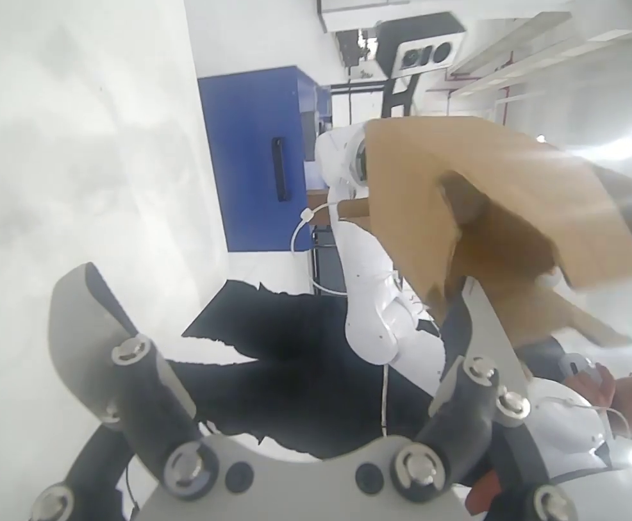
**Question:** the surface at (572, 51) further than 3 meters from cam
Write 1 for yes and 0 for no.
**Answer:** 1

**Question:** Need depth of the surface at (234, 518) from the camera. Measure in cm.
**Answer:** 5.1 centimeters

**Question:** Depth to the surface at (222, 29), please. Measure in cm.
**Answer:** 212.2 centimeters

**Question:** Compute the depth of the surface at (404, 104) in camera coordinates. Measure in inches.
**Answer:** 12.3 inches

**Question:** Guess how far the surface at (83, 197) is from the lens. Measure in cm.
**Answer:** 29.5 centimeters

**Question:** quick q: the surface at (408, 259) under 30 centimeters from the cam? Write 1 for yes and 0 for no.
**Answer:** 1

